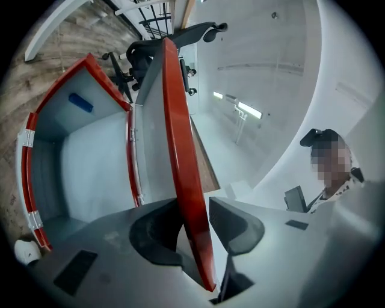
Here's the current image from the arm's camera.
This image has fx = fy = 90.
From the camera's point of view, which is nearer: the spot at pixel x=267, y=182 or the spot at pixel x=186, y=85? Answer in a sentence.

The spot at pixel x=267, y=182 and the spot at pixel x=186, y=85 differ in depth, and the closer of them is the spot at pixel x=186, y=85.

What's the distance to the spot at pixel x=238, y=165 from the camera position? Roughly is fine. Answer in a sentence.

The spot at pixel x=238, y=165 lies at roughly 2.9 meters from the camera.

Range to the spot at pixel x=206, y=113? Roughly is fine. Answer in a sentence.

The z-distance from the camera to the spot at pixel x=206, y=113 is 5.9 meters.

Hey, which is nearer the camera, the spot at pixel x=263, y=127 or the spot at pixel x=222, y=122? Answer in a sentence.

The nearer to the camera, of the spot at pixel x=263, y=127 and the spot at pixel x=222, y=122, is the spot at pixel x=263, y=127.

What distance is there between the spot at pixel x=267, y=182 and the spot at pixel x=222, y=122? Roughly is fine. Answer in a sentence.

The spot at pixel x=267, y=182 and the spot at pixel x=222, y=122 are 3.9 meters apart.

